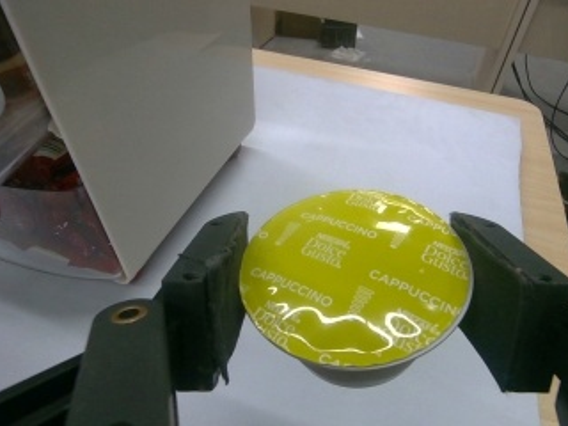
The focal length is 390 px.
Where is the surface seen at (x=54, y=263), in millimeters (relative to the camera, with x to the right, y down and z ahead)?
(-111, 24, 194)

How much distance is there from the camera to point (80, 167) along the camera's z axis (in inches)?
5.82

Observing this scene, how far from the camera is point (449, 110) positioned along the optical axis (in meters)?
0.36

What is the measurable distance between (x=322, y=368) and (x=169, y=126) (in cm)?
15.2

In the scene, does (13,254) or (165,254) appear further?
(165,254)

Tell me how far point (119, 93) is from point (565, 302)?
6.25 inches

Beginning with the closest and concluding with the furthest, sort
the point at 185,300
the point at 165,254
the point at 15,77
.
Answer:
the point at 185,300, the point at 15,77, the point at 165,254

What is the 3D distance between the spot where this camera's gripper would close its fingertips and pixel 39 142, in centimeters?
10.6

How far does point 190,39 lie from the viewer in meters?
0.19

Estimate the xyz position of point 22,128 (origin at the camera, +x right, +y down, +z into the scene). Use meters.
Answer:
(-0.083, -0.027, 0.128)

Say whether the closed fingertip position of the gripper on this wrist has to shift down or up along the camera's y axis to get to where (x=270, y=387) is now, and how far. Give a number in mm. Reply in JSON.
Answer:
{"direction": "down", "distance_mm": 74}

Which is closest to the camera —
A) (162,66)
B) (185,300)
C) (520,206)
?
(185,300)

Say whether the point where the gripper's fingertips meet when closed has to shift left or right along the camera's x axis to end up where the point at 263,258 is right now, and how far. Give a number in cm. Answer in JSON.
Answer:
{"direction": "left", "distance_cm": 2.2}

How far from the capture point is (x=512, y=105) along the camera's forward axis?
407 mm

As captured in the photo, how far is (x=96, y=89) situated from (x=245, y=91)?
0.434 feet

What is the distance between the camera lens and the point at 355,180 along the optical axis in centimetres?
28.5

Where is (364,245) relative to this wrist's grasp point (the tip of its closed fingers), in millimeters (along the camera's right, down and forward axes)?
(2, 1, -23)

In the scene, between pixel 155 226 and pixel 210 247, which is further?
pixel 155 226

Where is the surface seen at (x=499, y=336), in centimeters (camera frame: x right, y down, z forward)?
(4.4, 2.5, 7.5)

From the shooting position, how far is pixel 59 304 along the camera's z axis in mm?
209

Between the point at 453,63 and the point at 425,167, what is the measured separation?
2.04 metres

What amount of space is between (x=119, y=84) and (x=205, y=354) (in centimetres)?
12.1

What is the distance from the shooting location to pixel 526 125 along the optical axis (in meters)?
0.38

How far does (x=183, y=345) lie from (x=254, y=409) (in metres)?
0.12

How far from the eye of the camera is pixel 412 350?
72mm

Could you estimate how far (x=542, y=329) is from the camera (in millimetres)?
68
